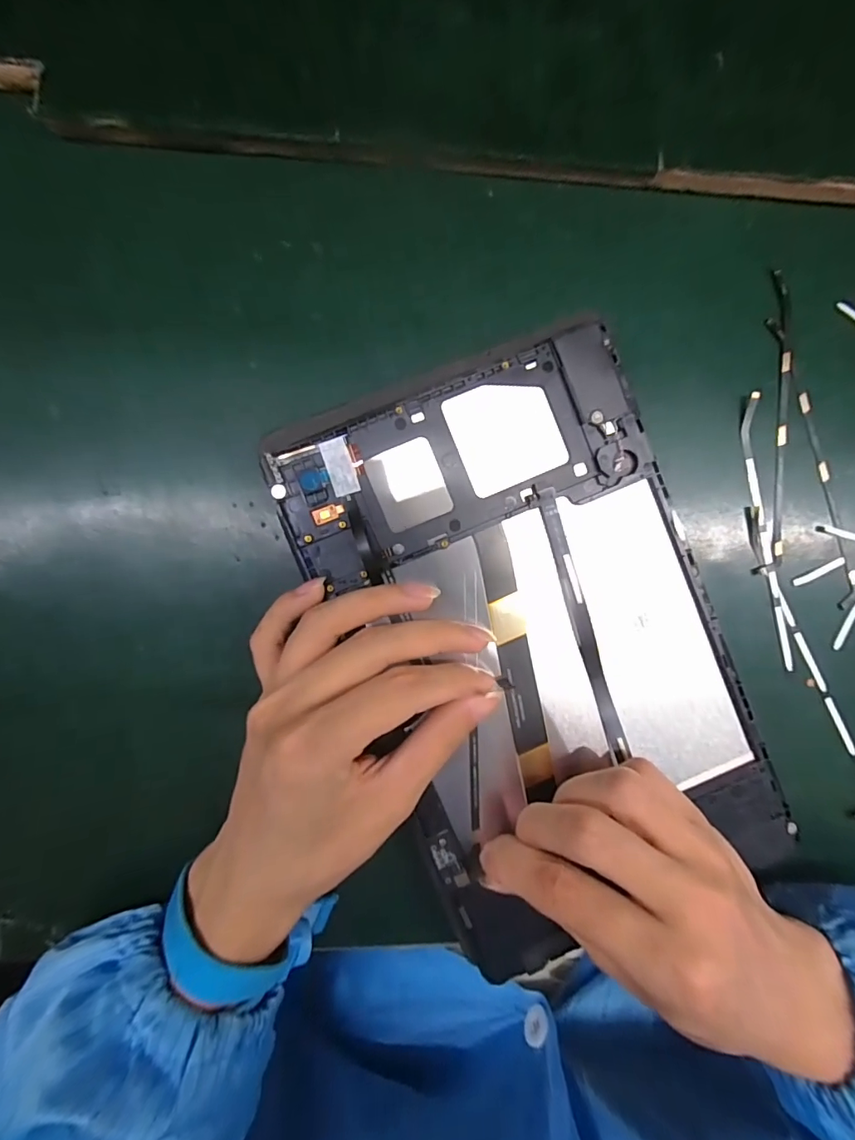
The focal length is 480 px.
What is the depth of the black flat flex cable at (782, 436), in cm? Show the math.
Opposite edges: (773, 269), (780, 563)
Actual size ≈ 13.9 cm
Size in the image = √((780 − 773)² + (563 − 269)²) = 294 px
Distance = focal length × actual size / size in the image = 480 × 13.9 / 294 = 22.7 cm
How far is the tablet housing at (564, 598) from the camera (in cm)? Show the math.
Opposite edges: (356, 402), (568, 953)
Actual size ≈ 24.5 cm
Size in the image = √((568 − 356)² + (953 − 402)²) = 590 px
Distance = focal length × actual size / size in the image = 480 × 24.5 / 590 = 19.9 cm
